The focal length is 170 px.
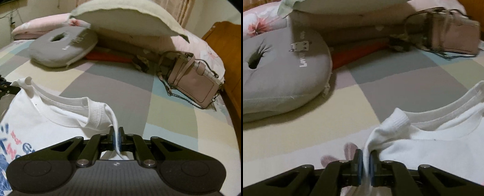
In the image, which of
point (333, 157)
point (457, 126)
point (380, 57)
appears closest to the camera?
point (457, 126)

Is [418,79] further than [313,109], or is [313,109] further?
[418,79]

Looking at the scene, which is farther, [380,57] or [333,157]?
[380,57]

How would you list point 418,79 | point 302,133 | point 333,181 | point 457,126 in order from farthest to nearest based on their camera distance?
point 418,79 → point 302,133 → point 457,126 → point 333,181

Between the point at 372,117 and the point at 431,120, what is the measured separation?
12.1cm

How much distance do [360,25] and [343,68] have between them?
19.2 centimetres

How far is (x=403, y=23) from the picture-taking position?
0.563m

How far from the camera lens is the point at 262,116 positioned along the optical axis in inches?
11.21

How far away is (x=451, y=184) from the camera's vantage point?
71mm

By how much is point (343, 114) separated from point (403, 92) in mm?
132

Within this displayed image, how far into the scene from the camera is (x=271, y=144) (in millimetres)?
253

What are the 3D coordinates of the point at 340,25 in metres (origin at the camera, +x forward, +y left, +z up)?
(0.492, 0.072, 0.225)

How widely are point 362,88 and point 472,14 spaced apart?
2.684ft

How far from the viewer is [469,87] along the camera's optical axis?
35.6 cm

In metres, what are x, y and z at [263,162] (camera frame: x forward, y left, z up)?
(0.225, 0.160, -0.098)

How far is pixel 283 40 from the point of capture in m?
0.384

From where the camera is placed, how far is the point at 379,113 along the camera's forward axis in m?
0.301

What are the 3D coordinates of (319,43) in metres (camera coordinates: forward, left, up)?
(0.397, 0.109, 0.135)

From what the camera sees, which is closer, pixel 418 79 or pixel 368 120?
pixel 368 120

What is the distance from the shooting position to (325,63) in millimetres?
353

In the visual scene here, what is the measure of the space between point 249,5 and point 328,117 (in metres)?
2.006

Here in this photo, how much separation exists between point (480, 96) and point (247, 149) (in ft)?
1.257

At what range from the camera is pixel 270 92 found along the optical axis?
0.891ft
